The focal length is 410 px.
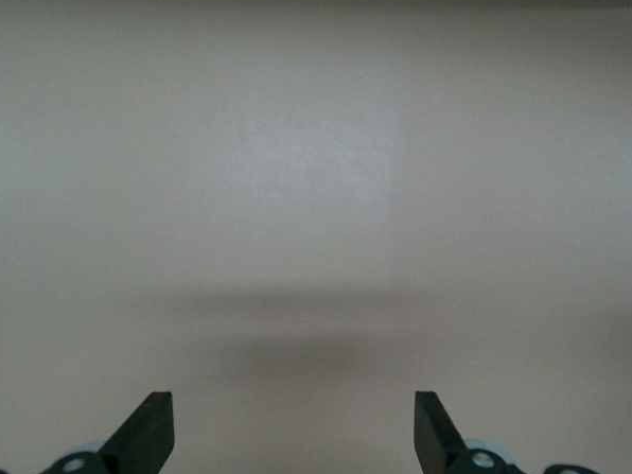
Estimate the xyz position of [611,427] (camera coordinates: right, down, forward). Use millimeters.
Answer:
(406, 262, 551)

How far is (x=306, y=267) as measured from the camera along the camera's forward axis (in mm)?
531

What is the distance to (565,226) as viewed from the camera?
1.766 ft

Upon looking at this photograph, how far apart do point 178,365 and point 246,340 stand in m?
0.09

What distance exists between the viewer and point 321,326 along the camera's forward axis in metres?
0.53

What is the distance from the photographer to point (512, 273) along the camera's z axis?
0.54m

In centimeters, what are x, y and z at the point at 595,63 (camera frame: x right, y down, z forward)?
(36.4, -22.7, 53.1)

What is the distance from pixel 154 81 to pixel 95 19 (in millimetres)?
102

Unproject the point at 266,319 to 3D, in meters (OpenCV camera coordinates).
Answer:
(-0.064, 0.107, 0.532)

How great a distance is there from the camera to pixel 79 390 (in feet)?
1.73

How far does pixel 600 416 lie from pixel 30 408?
0.76 meters

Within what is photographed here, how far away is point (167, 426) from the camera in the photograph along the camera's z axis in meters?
0.15

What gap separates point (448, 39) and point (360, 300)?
1.159 feet

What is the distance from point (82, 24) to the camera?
51.1 centimetres

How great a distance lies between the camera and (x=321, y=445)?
54.0cm

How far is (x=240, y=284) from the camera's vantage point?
52.9 cm

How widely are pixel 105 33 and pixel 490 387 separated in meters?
0.67

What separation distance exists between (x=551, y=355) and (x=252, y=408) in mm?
407
